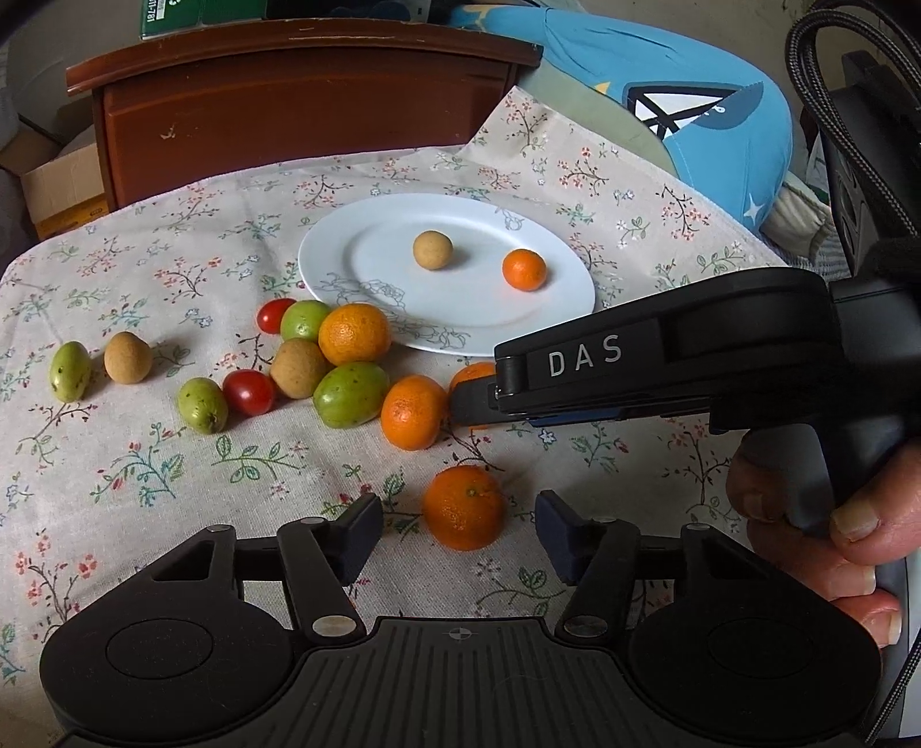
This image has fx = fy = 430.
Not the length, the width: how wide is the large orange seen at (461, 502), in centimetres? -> roughly 2.9 centimetres
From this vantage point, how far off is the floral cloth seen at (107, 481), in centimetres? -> roughly 14.5 centimetres
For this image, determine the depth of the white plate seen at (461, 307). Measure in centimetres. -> roughly 26.5 centimetres
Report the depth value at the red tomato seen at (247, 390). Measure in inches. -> roughly 7.1 inches
